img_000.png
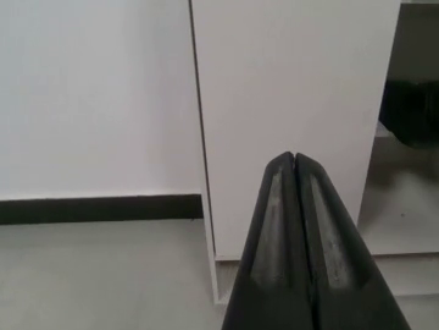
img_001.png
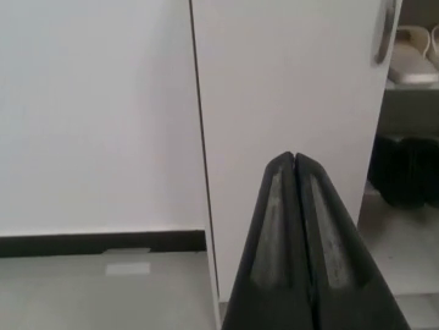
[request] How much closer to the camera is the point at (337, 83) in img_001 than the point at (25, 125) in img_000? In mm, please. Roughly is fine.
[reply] 345 mm
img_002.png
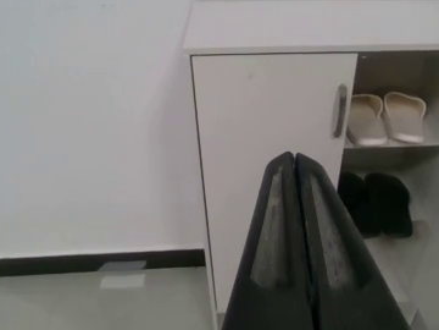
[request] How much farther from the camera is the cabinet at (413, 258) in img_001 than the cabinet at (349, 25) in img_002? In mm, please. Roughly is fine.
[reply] 179 mm
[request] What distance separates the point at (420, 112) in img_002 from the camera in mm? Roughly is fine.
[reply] about 783 mm
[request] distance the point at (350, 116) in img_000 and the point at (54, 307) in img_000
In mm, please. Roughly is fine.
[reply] about 682 mm
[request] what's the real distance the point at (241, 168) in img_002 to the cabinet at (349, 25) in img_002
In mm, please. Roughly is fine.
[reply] about 307 mm
